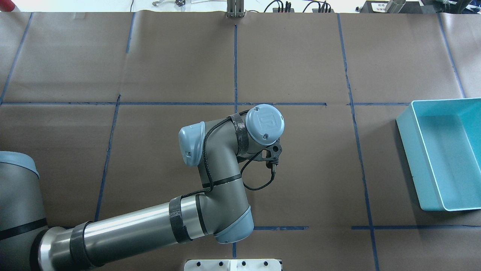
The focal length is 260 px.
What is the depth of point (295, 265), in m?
0.724
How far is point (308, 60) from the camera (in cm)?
97.2
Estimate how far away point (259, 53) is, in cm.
97.9
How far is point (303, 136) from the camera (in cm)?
86.1
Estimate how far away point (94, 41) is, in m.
0.983
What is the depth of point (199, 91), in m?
0.916
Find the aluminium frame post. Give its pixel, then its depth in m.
(235, 8), 0.991 m
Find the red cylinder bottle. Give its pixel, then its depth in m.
(5, 5), 1.141 m
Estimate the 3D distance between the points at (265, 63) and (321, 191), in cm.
48.8
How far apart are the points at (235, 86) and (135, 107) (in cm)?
35.0
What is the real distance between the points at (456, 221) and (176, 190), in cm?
82.9
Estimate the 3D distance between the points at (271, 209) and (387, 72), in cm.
64.2
